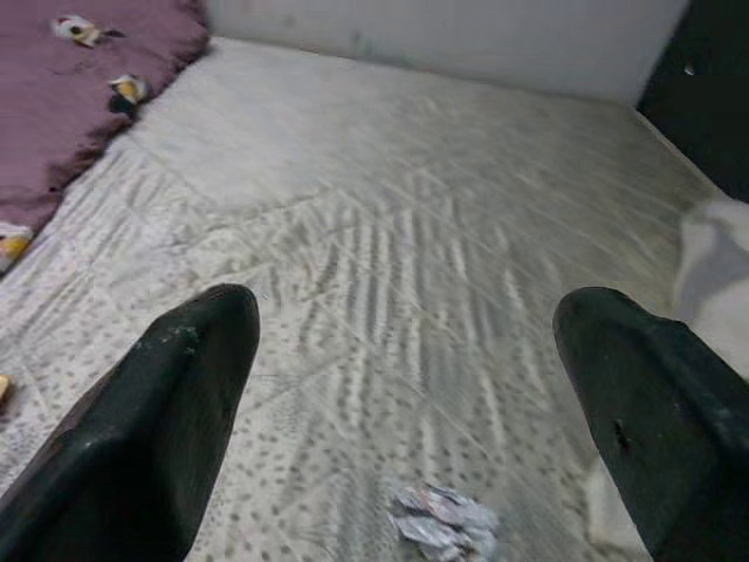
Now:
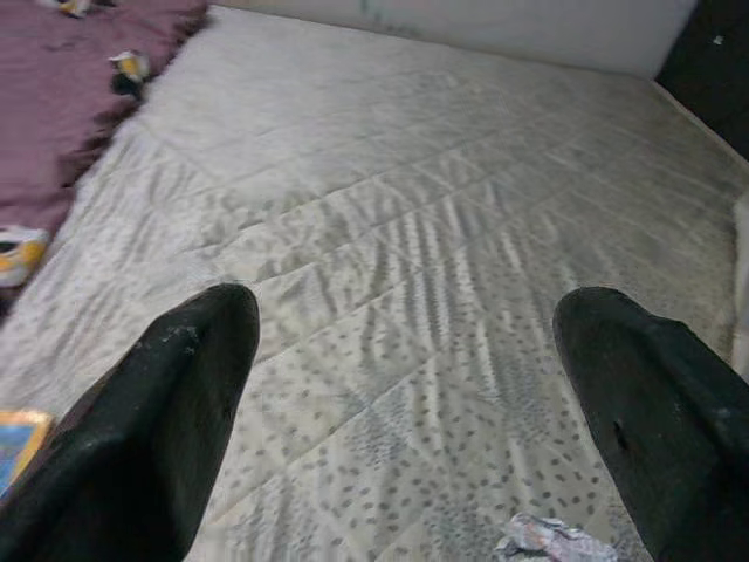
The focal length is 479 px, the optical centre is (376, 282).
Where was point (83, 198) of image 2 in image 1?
[69, 202]
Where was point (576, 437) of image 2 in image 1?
[489, 422]
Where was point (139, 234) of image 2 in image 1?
[115, 233]
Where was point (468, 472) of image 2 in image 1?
[379, 446]
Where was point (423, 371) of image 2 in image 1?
[352, 359]
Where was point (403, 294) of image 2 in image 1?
[347, 292]
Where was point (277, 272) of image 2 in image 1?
[235, 269]
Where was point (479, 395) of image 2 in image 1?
[402, 381]
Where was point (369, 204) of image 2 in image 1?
[330, 213]
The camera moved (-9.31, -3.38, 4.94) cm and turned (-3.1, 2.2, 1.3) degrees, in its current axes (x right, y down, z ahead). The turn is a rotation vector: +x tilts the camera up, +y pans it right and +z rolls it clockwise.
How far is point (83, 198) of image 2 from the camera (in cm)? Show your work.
Same point in image 1: (69, 202)
Lens distortion: small
Corrected for the turn = (69, 202) rotated by (3.1, -2.2, -1.3) degrees = (37, 180)
Disparity in x = 37 - 83 = -46 px
Pixels from centre = 37 - 376 = -339 px
Depth = (focal length * move right - pixels from centre * move ahead) / disparity = (479 * (-9.31) - (-339) * 4.94) / (-46) = (-4459.49 - (-1674.66)) / (-46) = -2784.83 / (-46) = 60.5 cm
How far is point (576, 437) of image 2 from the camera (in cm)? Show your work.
Same point in image 1: (489, 422)
Lens distortion: small
Corrected for the turn = (489, 422) rotated by (3.1, -2.2, -1.3) degrees = (471, 391)
Disparity in x = 471 - 576 = -105 px
Pixels from centre = 471 - 376 = 95 px
Depth = (focal length * move right - pixels from centre * move ahead) / disparity = (479 * (-9.31) - 95 * 4.94) / (-105) = (-4459.49 - 469.3) / (-105) = -4928.79 / (-105) = 46.9 cm
